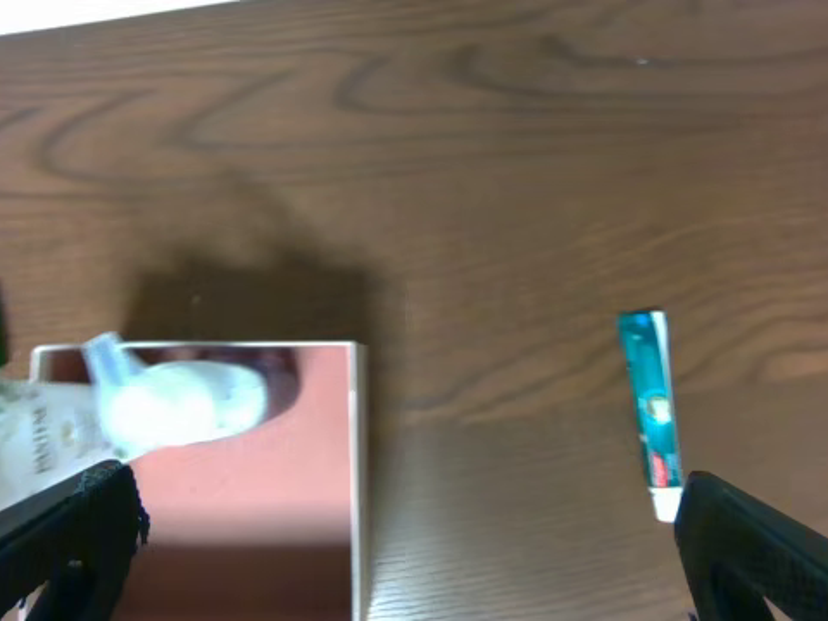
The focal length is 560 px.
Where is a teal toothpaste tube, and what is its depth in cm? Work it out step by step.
Position in the image: (644, 337)
Edge pixels: (641, 311), (663, 520)
Apparent size = sqrt((663 - 641)^2 + (520 - 311)^2) = 210 px
Physical size: about 14.7 cm
Distance from the camera = focal length * physical size / apparent size = 560 * 14.7 / 210 = 39.2 cm
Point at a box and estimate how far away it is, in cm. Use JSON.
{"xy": [254, 554], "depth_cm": 40.2}
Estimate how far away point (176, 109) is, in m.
0.437
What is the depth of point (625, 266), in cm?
41.8
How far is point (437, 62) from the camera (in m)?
0.437
